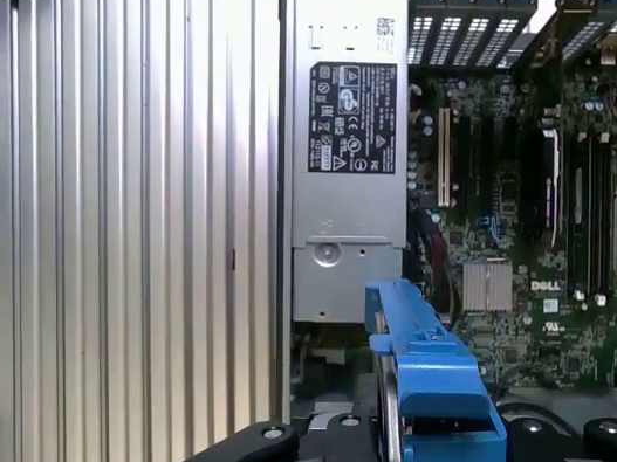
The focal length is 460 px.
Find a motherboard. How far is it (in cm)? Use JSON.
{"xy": [578, 194], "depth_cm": 40.2}
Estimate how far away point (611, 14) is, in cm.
30.9
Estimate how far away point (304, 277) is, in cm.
26.4
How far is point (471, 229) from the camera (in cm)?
41.1
